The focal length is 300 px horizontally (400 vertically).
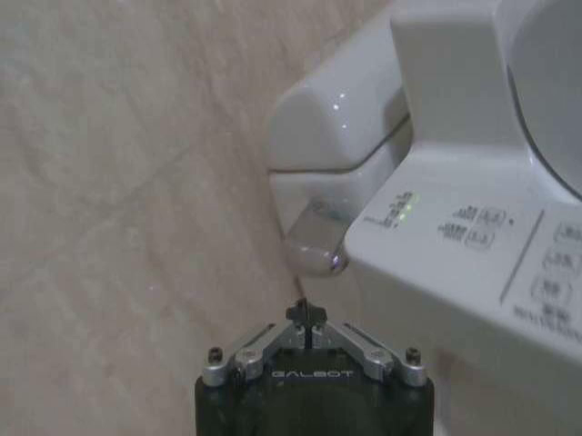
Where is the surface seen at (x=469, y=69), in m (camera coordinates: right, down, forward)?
(0.133, -0.088, 0.218)

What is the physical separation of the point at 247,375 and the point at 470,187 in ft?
0.650

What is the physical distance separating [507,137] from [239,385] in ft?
0.734

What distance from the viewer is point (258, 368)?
129 millimetres

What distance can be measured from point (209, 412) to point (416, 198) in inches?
7.86

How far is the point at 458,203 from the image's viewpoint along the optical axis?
0.733ft

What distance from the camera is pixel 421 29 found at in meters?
0.231

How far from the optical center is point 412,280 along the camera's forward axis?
19.6 centimetres

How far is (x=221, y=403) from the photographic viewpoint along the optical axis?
0.378 ft

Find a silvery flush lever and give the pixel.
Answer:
(314, 248)

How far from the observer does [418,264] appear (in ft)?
0.660

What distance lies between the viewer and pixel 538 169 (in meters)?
0.204

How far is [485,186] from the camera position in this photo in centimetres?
21.9

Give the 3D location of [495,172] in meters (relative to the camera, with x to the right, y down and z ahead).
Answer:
(0.154, -0.031, 0.220)

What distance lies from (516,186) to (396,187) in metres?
0.087
